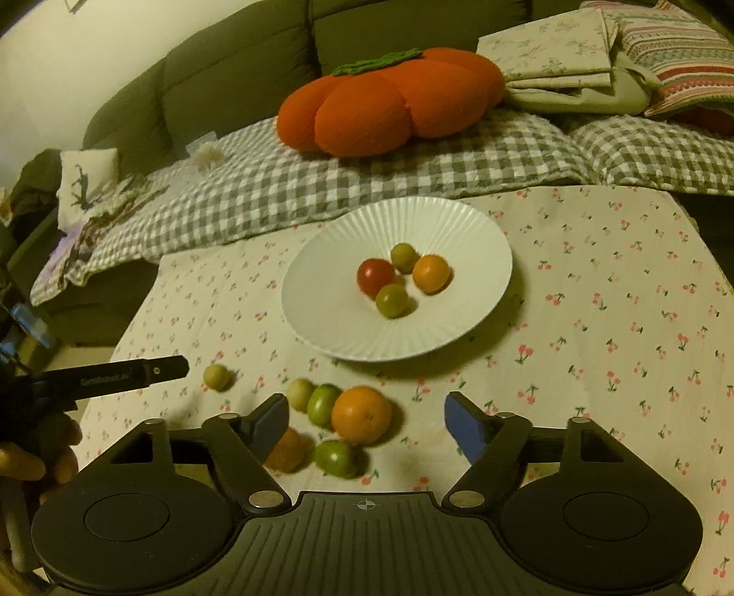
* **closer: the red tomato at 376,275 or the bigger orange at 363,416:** The bigger orange.
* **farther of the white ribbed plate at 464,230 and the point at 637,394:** The white ribbed plate at 464,230.
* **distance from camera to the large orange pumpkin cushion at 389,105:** 35.8 cm.
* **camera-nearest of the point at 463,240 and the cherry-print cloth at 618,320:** The cherry-print cloth at 618,320.
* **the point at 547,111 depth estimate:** 44.5 cm.
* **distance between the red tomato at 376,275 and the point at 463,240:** 9.2 cm.
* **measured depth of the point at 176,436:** 7.7 cm.
